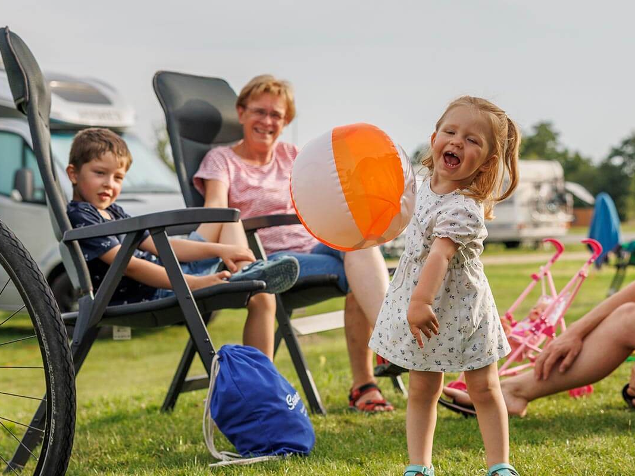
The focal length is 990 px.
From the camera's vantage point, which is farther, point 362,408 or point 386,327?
point 362,408

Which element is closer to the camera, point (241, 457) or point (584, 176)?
point (241, 457)

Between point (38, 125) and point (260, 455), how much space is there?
3.89 ft

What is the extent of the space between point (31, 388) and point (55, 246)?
85.8 inches

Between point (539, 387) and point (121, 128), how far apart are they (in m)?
6.05

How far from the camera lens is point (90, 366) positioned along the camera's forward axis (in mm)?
6546

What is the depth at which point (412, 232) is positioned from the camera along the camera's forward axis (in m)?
2.41

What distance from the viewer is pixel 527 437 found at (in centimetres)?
306

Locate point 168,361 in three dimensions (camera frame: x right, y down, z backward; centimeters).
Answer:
(-98, 82, -655)

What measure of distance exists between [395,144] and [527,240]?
67.9ft

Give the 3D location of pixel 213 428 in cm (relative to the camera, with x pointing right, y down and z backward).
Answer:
(-31, 58, -299)

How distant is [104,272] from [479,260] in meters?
1.33

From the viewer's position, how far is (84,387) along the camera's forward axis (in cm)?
569

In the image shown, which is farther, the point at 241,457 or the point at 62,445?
the point at 241,457

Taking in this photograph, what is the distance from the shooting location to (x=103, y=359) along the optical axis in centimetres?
692

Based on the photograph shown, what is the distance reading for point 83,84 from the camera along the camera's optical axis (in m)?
8.67

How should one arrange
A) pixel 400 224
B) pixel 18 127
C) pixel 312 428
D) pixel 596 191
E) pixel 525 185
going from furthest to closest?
pixel 596 191 > pixel 525 185 > pixel 18 127 > pixel 312 428 > pixel 400 224

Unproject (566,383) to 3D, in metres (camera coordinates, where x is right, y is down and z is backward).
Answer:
(0.83, 0.48, -3.32)

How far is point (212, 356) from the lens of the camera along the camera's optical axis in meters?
2.80

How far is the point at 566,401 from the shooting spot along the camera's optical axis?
3685 millimetres

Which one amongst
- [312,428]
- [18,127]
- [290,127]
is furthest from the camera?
[18,127]

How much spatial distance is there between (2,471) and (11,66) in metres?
1.21

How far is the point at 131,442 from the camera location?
3225 millimetres
